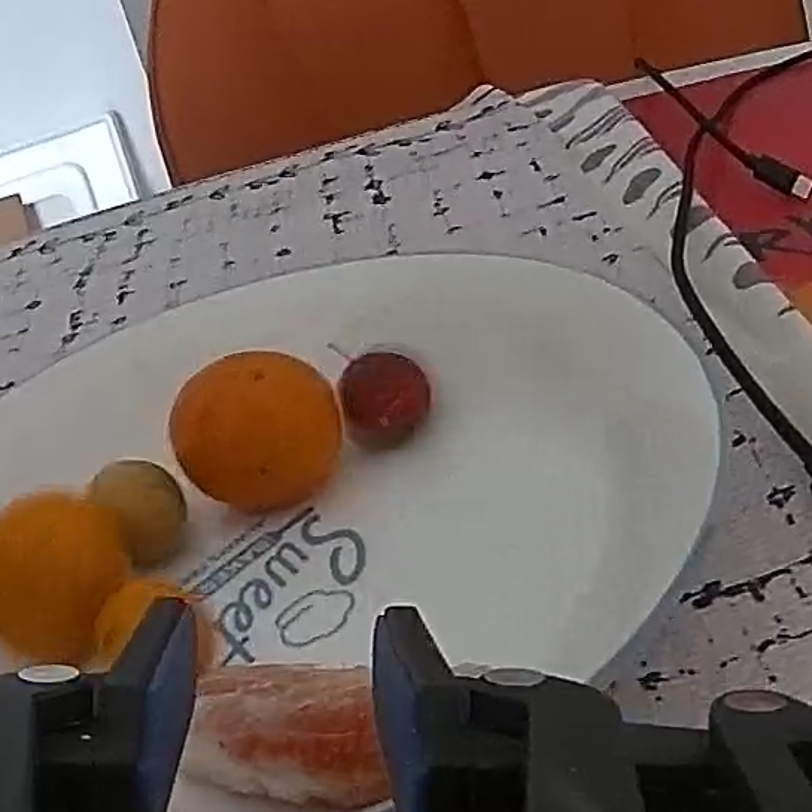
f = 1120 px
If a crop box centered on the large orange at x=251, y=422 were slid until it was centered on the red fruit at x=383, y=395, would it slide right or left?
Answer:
right
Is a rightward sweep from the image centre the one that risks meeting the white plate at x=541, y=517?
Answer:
yes
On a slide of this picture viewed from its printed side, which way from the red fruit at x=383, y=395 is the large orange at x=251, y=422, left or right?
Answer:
left
